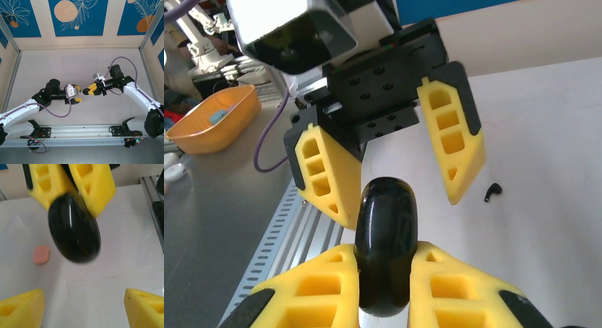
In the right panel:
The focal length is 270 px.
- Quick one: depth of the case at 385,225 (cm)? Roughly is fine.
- 8 cm.
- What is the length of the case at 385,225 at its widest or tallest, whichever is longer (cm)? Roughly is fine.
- 4 cm.
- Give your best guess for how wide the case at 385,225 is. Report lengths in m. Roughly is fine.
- 0.02 m.
